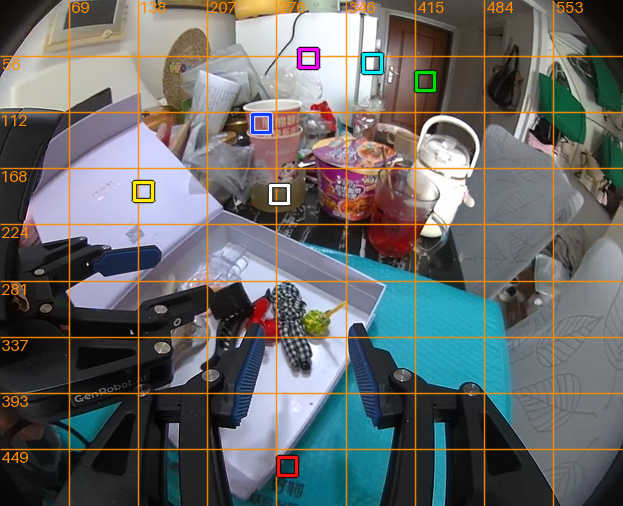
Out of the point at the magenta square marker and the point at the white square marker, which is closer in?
Pretty sure it's the point at the white square marker.
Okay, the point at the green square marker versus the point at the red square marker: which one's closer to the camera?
That would be the point at the red square marker.
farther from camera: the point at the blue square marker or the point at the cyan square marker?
That would be the point at the cyan square marker.
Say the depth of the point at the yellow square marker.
It's 24.1 centimetres away.
